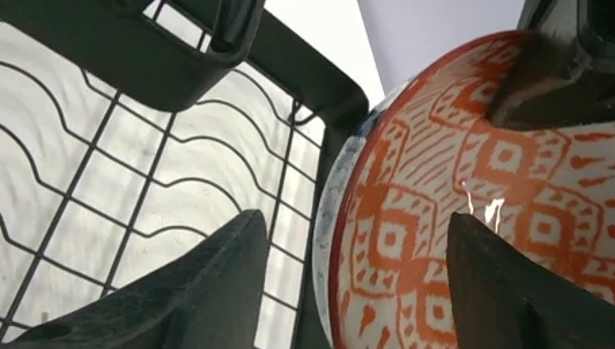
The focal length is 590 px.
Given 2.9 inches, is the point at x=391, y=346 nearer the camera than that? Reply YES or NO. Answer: NO.
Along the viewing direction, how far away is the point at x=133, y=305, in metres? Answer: 0.091 metres.
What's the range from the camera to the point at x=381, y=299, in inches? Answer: 7.2 inches.
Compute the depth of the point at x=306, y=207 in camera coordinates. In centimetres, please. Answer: 44.1 centimetres.
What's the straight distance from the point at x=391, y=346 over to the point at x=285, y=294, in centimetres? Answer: 22.5 centimetres.
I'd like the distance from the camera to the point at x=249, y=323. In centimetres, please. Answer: 13.5 centimetres.
